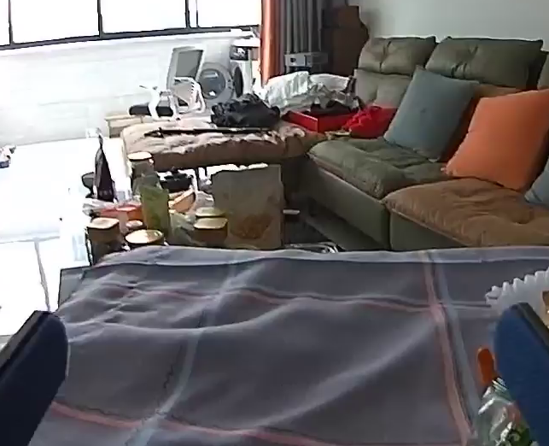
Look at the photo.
Query: Which is more close to camera, pixel (70,319) or pixel (102,58)?
A: pixel (102,58) B: pixel (70,319)
Result: B
Query: Any idea how far pixel (370,178) is from pixel (341,206)?
A: 14 centimeters B: 28 centimeters
Result: B
Query: Depth estimate for pixel (370,178), please.
A: 103 centimeters B: 364 centimeters C: 684 centimeters D: 193 centimeters
Result: D
Query: How far would I have to move to get from pixel (400,213) to pixel (102,58) in a straight line?
A: 201 centimeters B: 353 centimeters
Result: B
Query: How far away from the viewer does pixel (229,120) sit?
A: 289 centimeters B: 156 centimeters
Result: A
Query: Tell me the distance from the camera to pixel (362,298).
A: 38 centimeters B: 5 centimeters C: 10 centimeters D: 20 centimeters
Result: A
